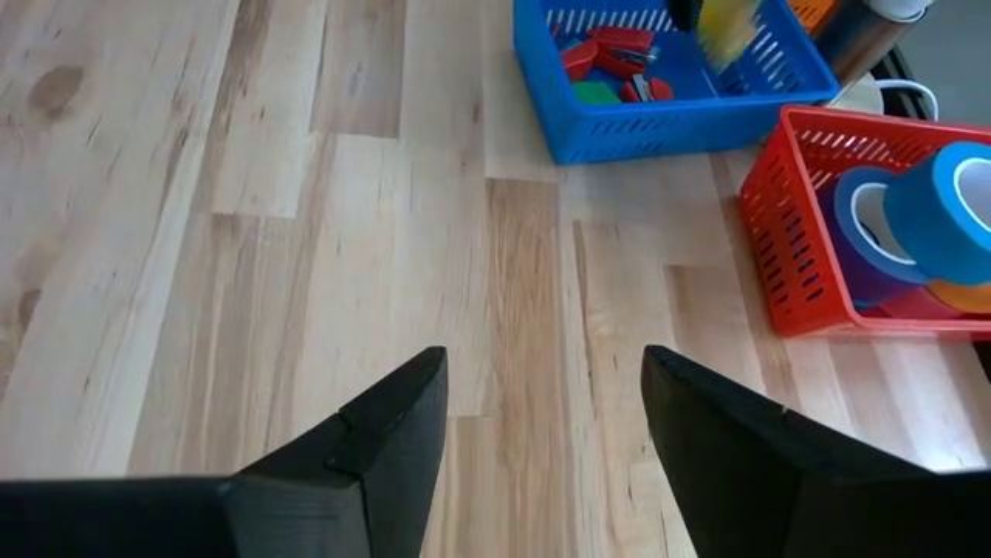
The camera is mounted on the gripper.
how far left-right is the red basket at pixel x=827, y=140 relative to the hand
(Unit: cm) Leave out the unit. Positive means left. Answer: -15.7
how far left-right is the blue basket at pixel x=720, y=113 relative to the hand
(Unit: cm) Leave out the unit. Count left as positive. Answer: -9.7
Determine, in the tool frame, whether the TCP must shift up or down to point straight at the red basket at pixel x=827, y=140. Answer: up
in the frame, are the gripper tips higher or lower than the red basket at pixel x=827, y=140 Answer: lower
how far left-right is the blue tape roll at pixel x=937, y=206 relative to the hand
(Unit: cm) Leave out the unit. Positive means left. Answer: -17.1
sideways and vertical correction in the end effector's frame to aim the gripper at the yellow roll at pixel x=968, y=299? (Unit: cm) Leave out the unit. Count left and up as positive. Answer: (-21.3, -3.8)
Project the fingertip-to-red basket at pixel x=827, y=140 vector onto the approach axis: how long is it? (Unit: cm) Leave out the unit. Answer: 17.3
